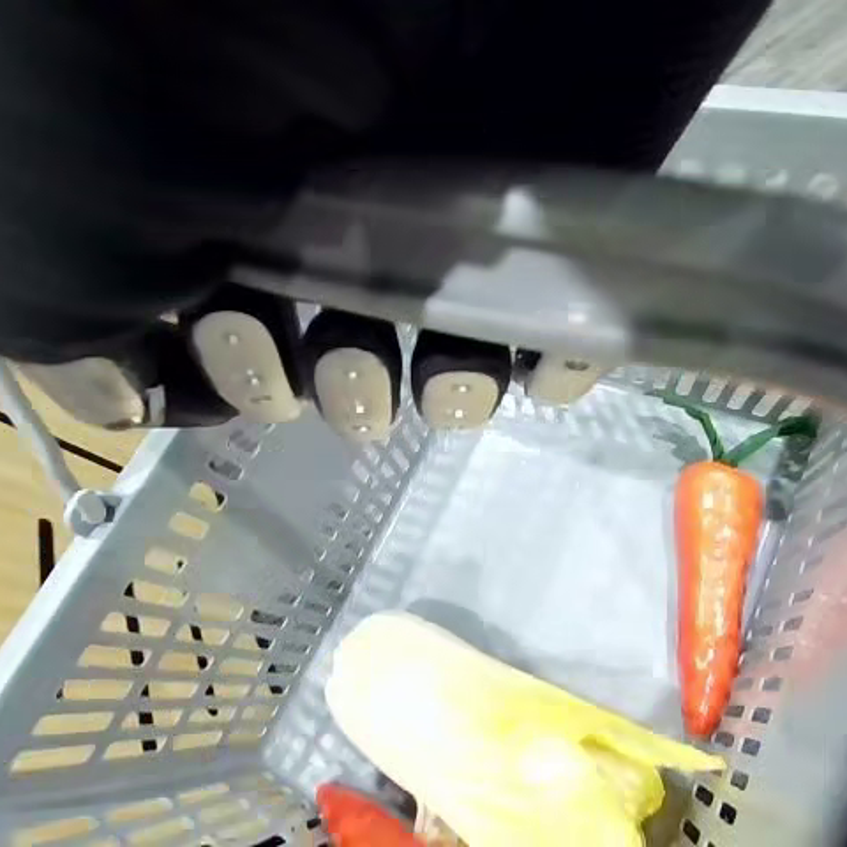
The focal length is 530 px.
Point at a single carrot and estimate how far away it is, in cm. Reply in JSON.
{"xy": [715, 565], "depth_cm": 25.3}
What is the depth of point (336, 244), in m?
0.062
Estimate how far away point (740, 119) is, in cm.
15.8
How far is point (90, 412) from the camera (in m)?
0.091
